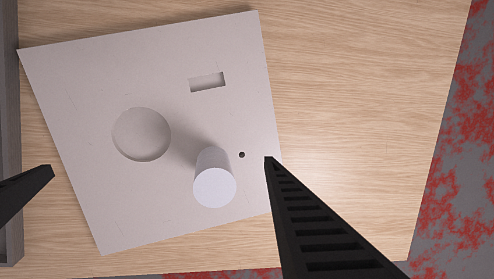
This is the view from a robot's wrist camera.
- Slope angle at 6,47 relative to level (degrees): 89°
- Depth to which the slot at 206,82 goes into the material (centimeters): 0.6 centimeters
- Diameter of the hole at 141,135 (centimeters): 5.1 centimeters
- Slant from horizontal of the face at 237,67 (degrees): 0°
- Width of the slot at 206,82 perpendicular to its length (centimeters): 1.3 centimeters
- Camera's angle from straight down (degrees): 16°
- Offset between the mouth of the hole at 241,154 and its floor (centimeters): 1.0 centimeters
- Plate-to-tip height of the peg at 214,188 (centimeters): 6.1 centimeters
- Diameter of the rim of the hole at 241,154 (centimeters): 0.6 centimeters
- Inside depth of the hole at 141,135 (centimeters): 0.7 centimeters
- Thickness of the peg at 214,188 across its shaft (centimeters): 3.1 centimeters
